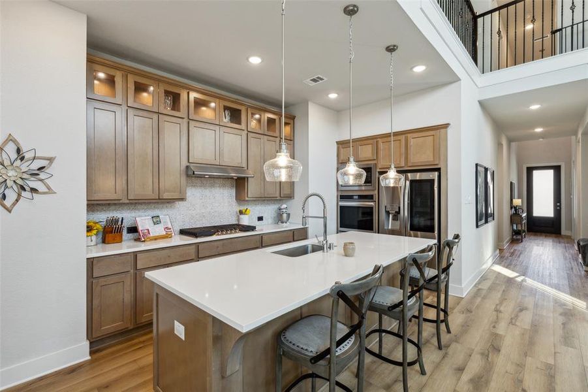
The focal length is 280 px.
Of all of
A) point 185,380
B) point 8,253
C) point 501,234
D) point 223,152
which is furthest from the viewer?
point 501,234

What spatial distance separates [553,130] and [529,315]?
5.57 m

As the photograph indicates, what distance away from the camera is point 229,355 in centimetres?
135

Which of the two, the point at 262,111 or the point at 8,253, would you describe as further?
the point at 262,111

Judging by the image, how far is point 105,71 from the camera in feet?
8.93

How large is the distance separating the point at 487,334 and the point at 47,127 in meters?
4.32

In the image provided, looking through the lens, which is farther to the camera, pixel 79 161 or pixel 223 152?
pixel 223 152

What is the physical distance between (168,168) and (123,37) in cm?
133

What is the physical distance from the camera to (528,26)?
22.0ft

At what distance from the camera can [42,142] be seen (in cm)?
215

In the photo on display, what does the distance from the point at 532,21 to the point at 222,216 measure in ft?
17.4

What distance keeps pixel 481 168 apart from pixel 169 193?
187 inches

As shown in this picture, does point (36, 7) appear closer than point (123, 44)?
Yes

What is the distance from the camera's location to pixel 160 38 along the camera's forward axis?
108 inches

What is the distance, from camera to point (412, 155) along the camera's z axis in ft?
13.6

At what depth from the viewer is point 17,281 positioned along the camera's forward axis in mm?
2041

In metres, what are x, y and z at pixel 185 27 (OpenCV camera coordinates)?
(-0.99, -1.54, 2.56)

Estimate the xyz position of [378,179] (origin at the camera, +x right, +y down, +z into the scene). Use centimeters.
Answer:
(138, -27, 456)

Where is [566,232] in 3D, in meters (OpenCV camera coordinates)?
(8.63, 1.15, 8.88)

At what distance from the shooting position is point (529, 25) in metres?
6.70

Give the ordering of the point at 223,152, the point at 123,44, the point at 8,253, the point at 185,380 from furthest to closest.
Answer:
the point at 223,152 → the point at 123,44 → the point at 8,253 → the point at 185,380

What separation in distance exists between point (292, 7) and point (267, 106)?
2.58 meters

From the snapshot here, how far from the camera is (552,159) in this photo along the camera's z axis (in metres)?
9.08
